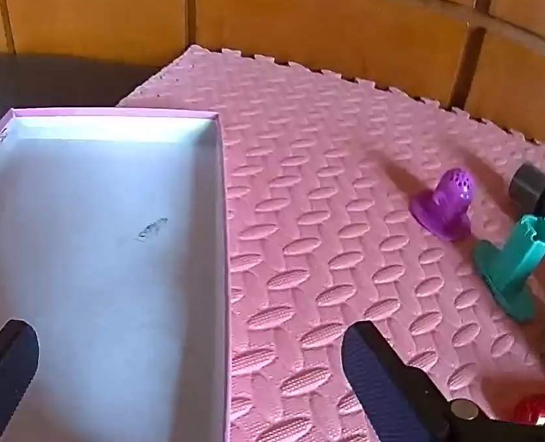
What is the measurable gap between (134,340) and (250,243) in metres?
0.10

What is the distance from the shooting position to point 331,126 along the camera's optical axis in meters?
0.40

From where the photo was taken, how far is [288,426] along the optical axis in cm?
18.2

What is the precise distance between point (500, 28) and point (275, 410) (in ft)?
1.63

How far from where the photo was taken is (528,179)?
0.32 metres

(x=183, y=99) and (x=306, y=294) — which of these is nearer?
(x=306, y=294)

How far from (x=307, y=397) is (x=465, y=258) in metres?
0.17

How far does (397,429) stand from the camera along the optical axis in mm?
80

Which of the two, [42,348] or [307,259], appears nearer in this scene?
[42,348]

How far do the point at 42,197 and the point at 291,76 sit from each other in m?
0.34

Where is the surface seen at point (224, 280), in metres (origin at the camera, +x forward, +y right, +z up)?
(0.204, -0.024, -0.031)

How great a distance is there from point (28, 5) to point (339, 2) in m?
0.53

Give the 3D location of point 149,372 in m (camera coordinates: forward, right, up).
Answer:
(0.186, -0.059, -0.077)

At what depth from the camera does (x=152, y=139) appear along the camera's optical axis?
328mm

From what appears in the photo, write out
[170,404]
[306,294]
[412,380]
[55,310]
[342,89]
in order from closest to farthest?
[412,380]
[170,404]
[55,310]
[306,294]
[342,89]

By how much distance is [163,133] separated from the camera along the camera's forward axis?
0.33 m

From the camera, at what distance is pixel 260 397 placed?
0.628ft

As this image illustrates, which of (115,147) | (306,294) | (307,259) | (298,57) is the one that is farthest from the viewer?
(298,57)

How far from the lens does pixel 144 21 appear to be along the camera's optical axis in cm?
52.7

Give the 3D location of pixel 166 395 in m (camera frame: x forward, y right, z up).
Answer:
(0.179, -0.048, -0.086)

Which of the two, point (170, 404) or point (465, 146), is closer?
point (170, 404)

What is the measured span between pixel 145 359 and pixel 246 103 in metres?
0.30

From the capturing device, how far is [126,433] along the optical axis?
0.525 feet
